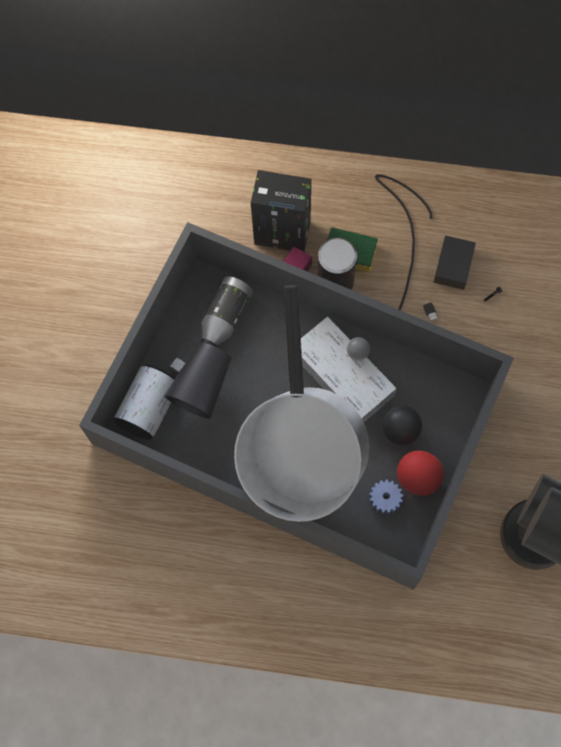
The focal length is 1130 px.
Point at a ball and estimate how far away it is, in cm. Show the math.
Pixel: (358, 349)
Edge pixels: (346, 348), (369, 348)
Span in the image = 369 - 346 = 23 px
True span ≈ 3.8 cm
Distance = focal length * true span / span in the image = 1130 * 3.8 / 23 = 186.7 cm
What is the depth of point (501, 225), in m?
2.073
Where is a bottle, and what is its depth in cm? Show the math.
Pixel: (225, 311)
Edge pixels: (208, 344), (240, 280)
Span in the image = sqrt((240 - 208)^2 + (344 - 280)^2) = 72 px
True span ≈ 12.7 cm
Distance = focal length * true span / span in the image = 1130 * 12.7 / 72 = 199.3 cm
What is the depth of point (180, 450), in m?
1.946
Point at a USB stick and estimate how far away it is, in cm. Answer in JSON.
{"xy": [430, 311], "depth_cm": 201.3}
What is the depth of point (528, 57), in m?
2.001
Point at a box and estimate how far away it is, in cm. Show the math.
Pixel: (344, 370)
Edge pixels: (307, 333), (379, 409)
Span in the image = sqrt((379 - 307)^2 + (409 - 333)^2) = 105 px
True span ≈ 18.1 cm
Distance = focal length * true span / span in the image = 1130 * 18.1 / 105 = 194.8 cm
